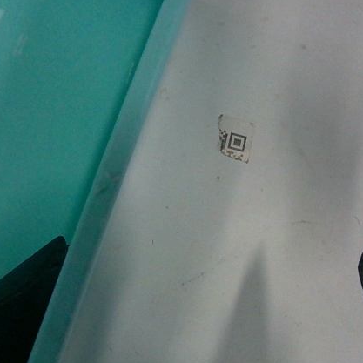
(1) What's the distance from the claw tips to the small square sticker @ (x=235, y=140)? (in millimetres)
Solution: 68 millimetres.
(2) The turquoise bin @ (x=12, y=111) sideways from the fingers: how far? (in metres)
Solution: 0.082 metres left.
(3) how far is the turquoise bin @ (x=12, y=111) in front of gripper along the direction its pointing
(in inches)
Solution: 2.5 inches.
